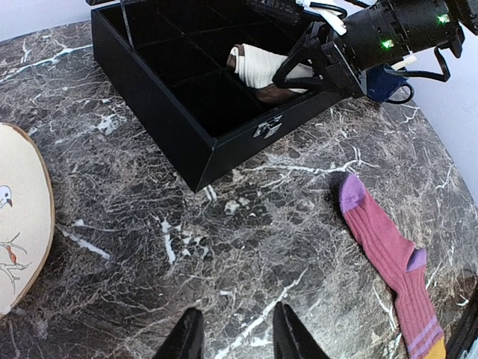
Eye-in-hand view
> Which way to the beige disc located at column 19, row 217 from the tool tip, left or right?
left
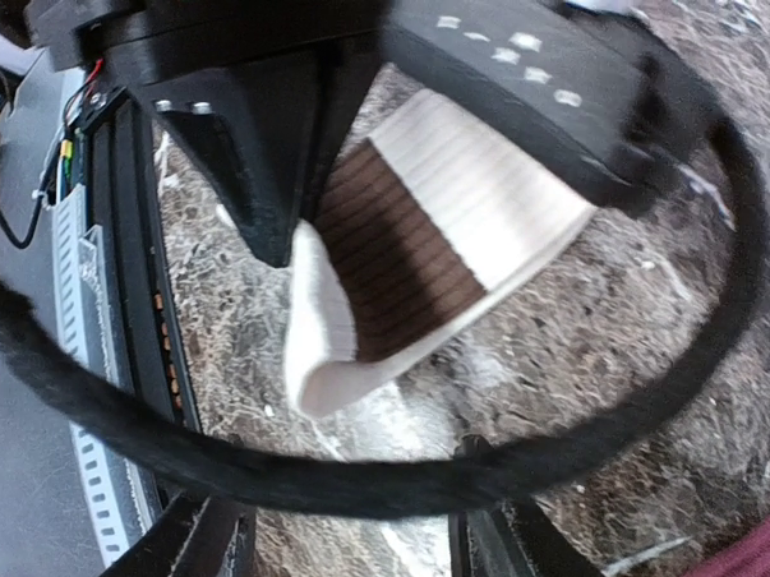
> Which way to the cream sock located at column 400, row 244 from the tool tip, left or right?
right
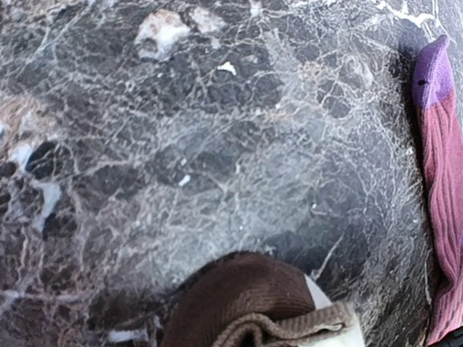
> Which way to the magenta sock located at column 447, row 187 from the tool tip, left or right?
right
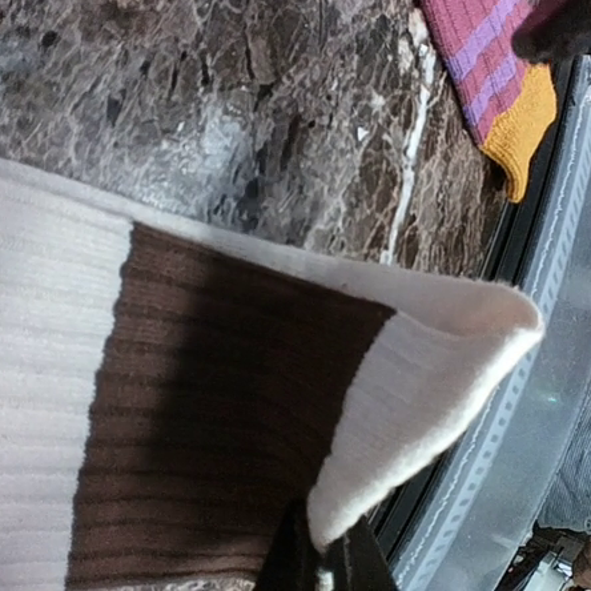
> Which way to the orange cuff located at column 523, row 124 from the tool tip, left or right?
right
